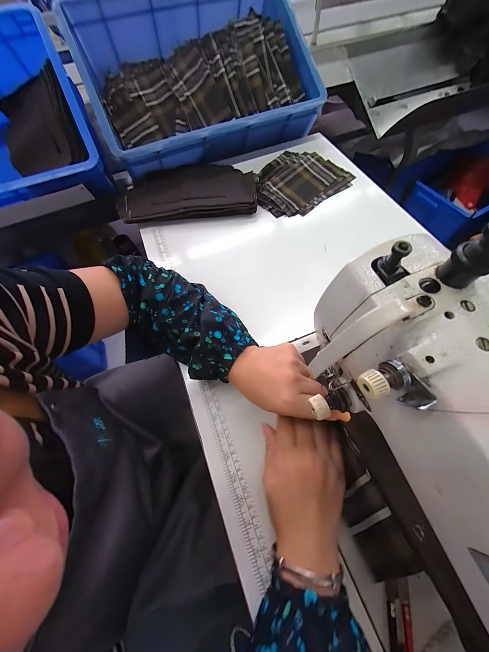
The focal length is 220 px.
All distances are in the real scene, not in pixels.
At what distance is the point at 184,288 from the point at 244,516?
0.976 ft

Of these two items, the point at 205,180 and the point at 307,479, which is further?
the point at 205,180

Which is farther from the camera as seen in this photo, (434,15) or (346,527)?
(434,15)

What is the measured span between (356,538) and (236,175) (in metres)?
0.667

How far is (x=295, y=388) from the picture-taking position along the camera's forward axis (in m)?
0.225

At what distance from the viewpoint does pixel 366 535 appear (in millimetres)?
221

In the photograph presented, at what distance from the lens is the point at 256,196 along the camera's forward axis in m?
0.480

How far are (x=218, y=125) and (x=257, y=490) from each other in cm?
68.9

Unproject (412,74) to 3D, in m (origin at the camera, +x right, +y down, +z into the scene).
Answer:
(0.616, -0.924, 0.818)

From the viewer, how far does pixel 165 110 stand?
545 millimetres

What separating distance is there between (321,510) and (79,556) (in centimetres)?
21.4

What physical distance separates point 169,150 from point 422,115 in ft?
2.739

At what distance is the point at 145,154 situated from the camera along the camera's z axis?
1.571ft

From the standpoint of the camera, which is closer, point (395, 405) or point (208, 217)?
point (395, 405)

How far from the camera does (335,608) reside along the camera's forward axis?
17.9 cm

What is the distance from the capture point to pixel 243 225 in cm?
49.3

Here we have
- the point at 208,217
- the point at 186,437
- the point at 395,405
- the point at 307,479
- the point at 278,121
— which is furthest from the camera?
the point at 278,121

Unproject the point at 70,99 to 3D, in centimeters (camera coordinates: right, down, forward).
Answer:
(-34.9, -45.3, 44.6)

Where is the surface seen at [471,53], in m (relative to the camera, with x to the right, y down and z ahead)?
(0.775, -0.930, 0.761)

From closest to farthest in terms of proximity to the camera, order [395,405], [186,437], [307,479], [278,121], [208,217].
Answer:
[395,405], [307,479], [186,437], [208,217], [278,121]

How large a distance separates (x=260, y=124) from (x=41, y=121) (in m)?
0.515

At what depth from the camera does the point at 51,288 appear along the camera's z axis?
238 millimetres

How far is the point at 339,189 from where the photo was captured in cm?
50.8
